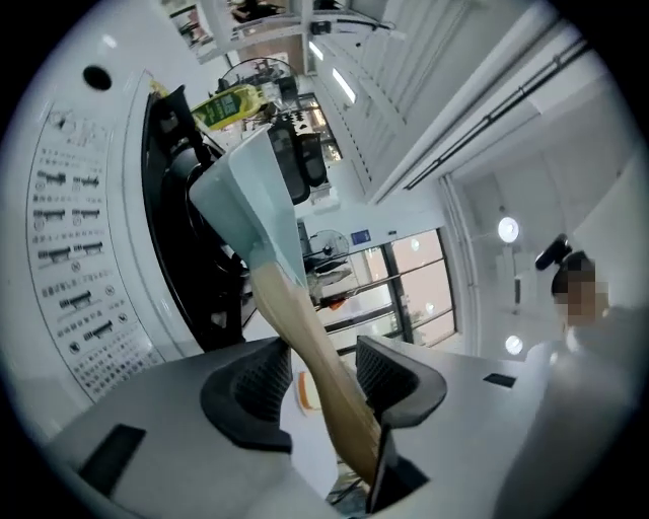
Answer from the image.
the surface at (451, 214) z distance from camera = 3.55 m.
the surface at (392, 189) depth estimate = 2.87 m.
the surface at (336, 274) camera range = 3.45 m.
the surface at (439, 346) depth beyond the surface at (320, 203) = 0.55 m.
